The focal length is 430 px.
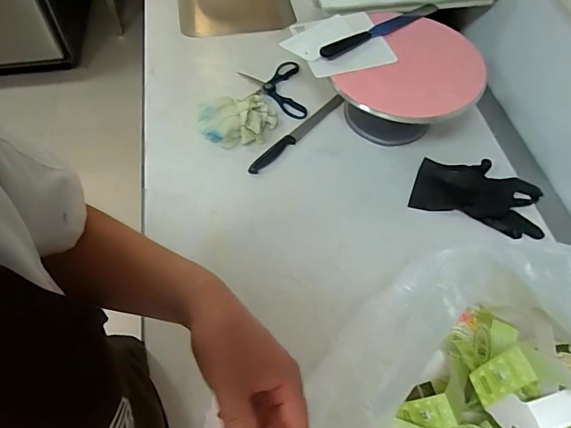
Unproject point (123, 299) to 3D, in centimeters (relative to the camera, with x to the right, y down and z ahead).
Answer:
(-13.6, 7.2, 35.3)

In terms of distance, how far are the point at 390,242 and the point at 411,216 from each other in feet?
0.241

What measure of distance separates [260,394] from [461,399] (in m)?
0.271

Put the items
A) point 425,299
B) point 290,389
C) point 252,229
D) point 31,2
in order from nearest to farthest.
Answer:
point 290,389
point 425,299
point 252,229
point 31,2

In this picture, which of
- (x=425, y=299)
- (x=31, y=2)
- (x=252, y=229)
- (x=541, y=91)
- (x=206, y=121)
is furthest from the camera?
(x=31, y=2)

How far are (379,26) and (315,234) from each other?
0.427 m

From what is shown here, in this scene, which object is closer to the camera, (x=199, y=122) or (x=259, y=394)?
(x=259, y=394)

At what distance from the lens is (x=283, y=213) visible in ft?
2.650

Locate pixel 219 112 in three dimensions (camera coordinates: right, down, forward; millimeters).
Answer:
(-135, -205, 864)

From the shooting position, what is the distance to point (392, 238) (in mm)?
766

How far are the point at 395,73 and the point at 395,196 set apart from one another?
0.228 meters

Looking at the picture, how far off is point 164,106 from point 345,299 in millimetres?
552

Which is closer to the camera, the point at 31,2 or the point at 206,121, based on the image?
the point at 206,121

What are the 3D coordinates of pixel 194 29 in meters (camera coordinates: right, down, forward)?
(-0.243, -0.489, 1.126)

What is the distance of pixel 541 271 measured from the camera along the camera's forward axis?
457 millimetres

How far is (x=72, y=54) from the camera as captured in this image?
1.964m

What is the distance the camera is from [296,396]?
325 millimetres

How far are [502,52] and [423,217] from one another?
0.502 meters

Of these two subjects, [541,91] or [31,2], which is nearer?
[541,91]

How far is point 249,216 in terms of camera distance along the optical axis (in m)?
0.798

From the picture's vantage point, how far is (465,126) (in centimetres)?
85.7

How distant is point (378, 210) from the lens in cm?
80.9

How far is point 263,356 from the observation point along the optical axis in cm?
32.2
